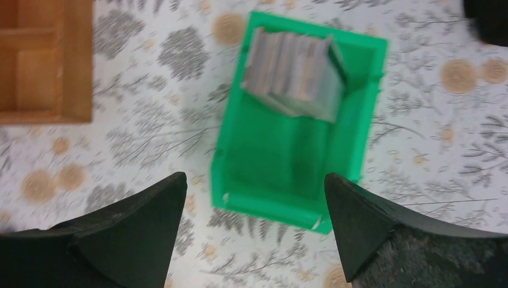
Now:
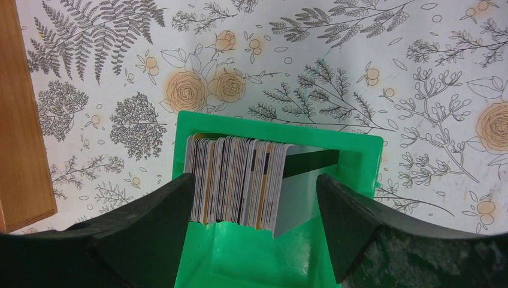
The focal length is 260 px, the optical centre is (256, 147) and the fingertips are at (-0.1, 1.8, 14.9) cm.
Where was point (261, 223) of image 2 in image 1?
[303, 94]
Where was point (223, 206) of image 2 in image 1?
[276, 79]
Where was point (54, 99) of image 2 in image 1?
[111, 25]
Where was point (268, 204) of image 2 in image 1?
[311, 80]
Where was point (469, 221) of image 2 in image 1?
[436, 144]
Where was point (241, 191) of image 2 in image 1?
[290, 70]
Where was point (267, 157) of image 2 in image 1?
[311, 46]
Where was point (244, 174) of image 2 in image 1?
[293, 58]
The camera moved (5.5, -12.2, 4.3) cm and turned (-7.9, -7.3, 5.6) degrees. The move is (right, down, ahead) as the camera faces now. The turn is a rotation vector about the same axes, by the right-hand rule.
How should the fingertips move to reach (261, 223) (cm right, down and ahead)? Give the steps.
Match in image 1: (303, 94)
Lens distortion: small
Corrected for the turn = (303, 94) rotated by (7.9, 7.3, -5.6) degrees = (333, 47)
Disparity in y = 47 - 223 = -176 px
Pixels from centre = 47 - 147 = -100 px
Depth = (focal length · move down - pixels from centre · move ahead) / disparity = (260 · (-12.2) - (-100) · 4.3) / (-176) = (-3172 - (-430)) / (-176) = -2742 / (-176) = 15.6 cm
Right of the camera = (x - centre x) · depth / focal length = (261 - 256) · 15.6 / 260 = 0.3 cm
Down from the camera = (y - centre y) · depth / focal length = (223 - 147) · 15.6 / 260 = 4.6 cm
Offset = (right, down, depth) - fingertips = (0.3, 4.6, 15.6) - (-0.1, 1.8, 14.9) = (0.4, 2.8, 0.7) cm
Is that point where the fingertips would close? no
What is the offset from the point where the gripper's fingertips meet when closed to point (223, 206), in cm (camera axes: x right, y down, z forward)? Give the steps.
Match in image 1: (276, 79)
Lens distortion: small
Corrected for the turn = (276, 79) rotated by (7.9, 7.3, -5.6) degrees = (303, 34)
Disparity in y = 34 - 206 = -172 px
Pixels from centre = 34 - 147 = -113 px
Depth = (focal length · move down - pixels from centre · move ahead) / disparity = (260 · (-12.2) - (-113) · 4.3) / (-172) = (-3172 - (-485.9)) / (-172) = -2686.1 / (-172) = 15.6 cm
Right of the camera = (x - centre x) · depth / focal length = (223 - 256) · 15.6 / 260 = -2.0 cm
Down from the camera = (y - centre y) · depth / focal length = (206 - 147) · 15.6 / 260 = 3.5 cm
Offset = (right, down, depth) - fingertips = (-2.0, 3.5, 15.6) - (-0.1, 1.8, 14.9) = (-1.9, 1.7, 0.7) cm
Is that point where the fingertips would close? maybe
